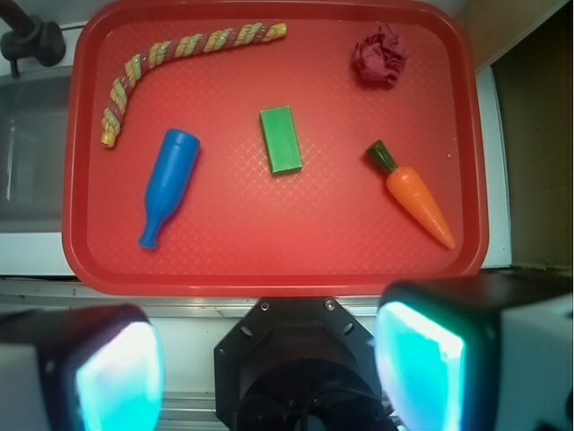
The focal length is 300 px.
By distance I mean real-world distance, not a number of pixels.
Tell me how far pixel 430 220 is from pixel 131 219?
11.21 inches

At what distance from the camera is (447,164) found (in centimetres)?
29.0

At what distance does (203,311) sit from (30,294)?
18.0 cm

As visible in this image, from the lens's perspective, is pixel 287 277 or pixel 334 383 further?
pixel 287 277

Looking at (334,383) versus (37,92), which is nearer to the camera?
(334,383)

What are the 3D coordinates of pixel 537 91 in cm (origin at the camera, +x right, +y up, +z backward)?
(25.5, 12.4, -25.4)

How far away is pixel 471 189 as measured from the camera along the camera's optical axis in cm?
28.3

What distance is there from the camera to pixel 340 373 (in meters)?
0.19

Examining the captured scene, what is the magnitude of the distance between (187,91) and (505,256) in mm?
374

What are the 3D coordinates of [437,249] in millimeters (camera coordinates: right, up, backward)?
(161, -29, -284)

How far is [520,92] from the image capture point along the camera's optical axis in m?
0.28

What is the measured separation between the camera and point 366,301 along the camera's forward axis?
0.28 metres

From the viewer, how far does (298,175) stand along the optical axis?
0.29 metres

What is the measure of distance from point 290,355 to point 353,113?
0.750ft

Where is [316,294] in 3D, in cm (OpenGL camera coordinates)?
(4.0, -6.8, -26.9)

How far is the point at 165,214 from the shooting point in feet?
0.86

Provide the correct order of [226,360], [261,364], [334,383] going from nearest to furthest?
[334,383] → [261,364] → [226,360]

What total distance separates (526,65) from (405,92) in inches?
4.83

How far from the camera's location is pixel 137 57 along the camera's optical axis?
27.8 cm

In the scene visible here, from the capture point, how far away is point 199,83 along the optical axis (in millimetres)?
291

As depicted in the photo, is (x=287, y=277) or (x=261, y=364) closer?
(x=261, y=364)

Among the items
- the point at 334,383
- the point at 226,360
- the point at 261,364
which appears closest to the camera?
the point at 334,383

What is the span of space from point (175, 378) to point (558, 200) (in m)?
0.40
